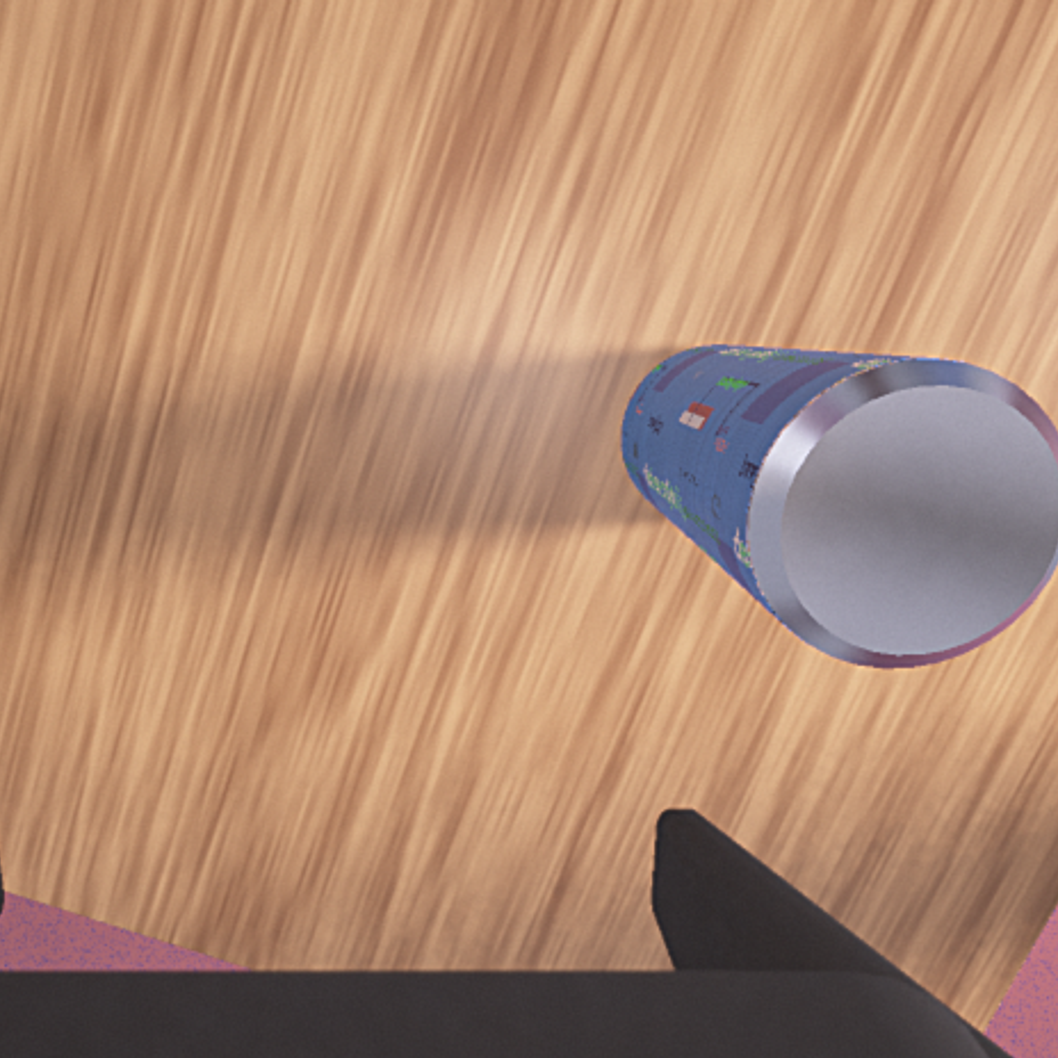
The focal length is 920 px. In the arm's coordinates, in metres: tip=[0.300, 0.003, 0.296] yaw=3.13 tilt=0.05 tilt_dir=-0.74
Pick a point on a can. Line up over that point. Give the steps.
Can: pixel (858, 491)
Where the gripper would land: (416, 500)
Offset right in the picture ≈ 0.079 m
Offset up in the picture ≈ 0.026 m
Picture right, in the arm's axes = (cos(yaw), sin(yaw)) = (cos(3.13), sin(3.13)) = (-1.000, 0.012)
Picture up, in the arm's axes = (-sin(yaw), cos(yaw)) = (-0.012, -1.000)
Move = offset right × picture right + offset up × picture up = 0.079 × (-1.000, 0.012) + 0.026 × (-0.012, -1.000) = (-0.079, -0.025) m
New position = tip + move = (0.300, 0.003) + (-0.079, -0.025) = (0.221, -0.022) m
Distance to move = √((-0.079)² + (-0.025)²) = 0.083 m
Lined up already (within 0.02 m)? 0.083 ≥ 0.02, so no
